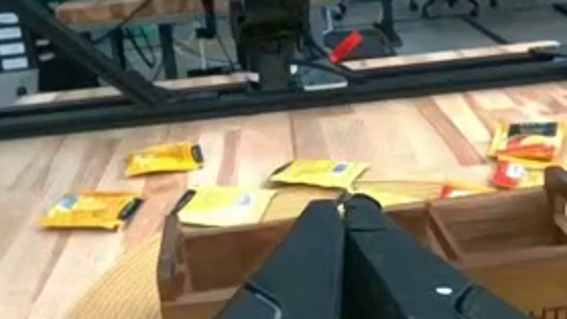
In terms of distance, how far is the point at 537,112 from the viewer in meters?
0.675

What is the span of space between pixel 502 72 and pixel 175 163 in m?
0.398

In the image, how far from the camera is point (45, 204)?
0.590 m

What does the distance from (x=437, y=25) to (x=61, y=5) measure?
2972mm

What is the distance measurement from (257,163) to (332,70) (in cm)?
21.2

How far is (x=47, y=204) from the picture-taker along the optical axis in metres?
0.589

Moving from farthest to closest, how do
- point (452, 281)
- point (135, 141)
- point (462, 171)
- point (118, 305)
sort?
point (135, 141), point (462, 171), point (118, 305), point (452, 281)

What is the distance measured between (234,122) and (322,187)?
0.211 metres

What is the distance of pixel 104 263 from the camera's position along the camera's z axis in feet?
1.592

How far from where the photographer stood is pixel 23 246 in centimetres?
52.1

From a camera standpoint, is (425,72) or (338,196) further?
(425,72)

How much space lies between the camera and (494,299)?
72 millimetres

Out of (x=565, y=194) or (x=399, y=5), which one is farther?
(x=399, y=5)

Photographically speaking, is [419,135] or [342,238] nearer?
[342,238]

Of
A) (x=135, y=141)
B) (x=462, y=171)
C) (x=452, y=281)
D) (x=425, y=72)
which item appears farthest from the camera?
(x=425, y=72)

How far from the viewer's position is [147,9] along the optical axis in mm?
1689

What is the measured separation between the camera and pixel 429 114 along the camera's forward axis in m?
0.701

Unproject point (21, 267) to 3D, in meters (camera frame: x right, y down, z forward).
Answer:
(-0.192, 0.079, 0.491)

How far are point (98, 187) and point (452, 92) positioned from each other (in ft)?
1.326

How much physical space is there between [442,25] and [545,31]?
63.7cm

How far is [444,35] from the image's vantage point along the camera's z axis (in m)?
3.929

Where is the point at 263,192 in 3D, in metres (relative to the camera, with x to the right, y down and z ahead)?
(-0.017, 0.026, 0.554)

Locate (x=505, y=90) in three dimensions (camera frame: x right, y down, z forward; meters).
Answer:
(0.251, -0.079, 0.745)
